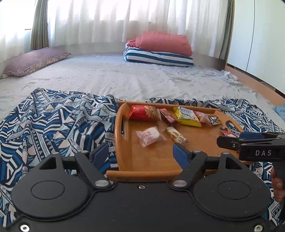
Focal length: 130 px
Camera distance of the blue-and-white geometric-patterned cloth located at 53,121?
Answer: 302 millimetres
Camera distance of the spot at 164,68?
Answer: 1026 millimetres
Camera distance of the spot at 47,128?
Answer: 278 millimetres
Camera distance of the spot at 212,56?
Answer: 1458 millimetres
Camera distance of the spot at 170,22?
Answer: 1251 millimetres
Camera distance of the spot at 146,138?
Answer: 277 millimetres
